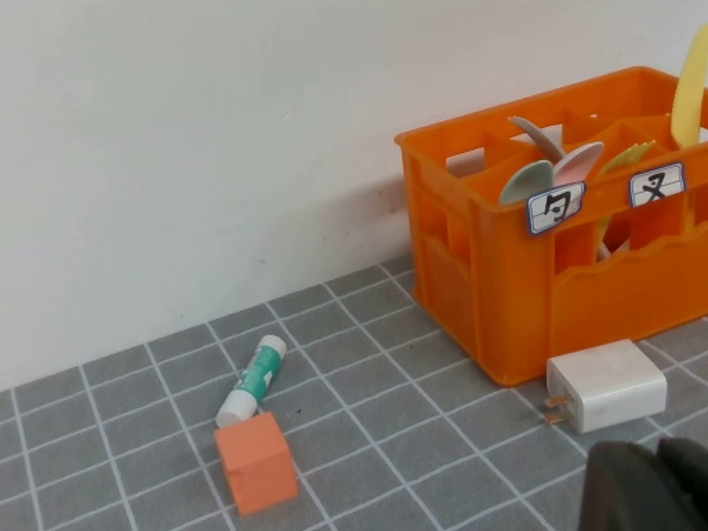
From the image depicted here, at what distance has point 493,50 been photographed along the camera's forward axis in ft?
2.145

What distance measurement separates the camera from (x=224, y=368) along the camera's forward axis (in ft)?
1.931

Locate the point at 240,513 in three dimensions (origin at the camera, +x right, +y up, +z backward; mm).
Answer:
(-64, -142, -470)

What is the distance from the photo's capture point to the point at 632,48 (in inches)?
28.04

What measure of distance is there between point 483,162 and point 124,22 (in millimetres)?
273

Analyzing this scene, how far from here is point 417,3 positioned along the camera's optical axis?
609 mm

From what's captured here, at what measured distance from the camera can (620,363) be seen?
50.6 cm

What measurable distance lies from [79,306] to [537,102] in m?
0.360

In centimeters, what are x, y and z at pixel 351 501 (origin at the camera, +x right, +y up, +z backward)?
(-0.2, -13.4, -46.9)

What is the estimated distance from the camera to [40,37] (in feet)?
1.677

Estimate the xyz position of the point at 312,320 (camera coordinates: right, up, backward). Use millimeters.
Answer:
(-31, -42, -629)

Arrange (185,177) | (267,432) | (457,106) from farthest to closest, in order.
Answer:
(457,106), (185,177), (267,432)

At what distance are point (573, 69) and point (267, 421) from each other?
15.80 inches

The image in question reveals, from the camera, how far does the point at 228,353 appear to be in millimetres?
605

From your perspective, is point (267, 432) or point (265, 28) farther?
point (265, 28)

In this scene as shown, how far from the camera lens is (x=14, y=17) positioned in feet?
1.641

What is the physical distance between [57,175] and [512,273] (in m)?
0.303

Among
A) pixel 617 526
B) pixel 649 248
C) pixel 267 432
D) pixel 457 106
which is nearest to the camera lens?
pixel 617 526

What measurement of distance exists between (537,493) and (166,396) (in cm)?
25.7

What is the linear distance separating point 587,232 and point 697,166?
3.05 inches

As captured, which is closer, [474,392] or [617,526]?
[617,526]

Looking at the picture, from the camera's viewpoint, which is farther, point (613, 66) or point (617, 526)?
point (613, 66)

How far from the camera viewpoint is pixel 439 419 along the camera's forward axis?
519 mm
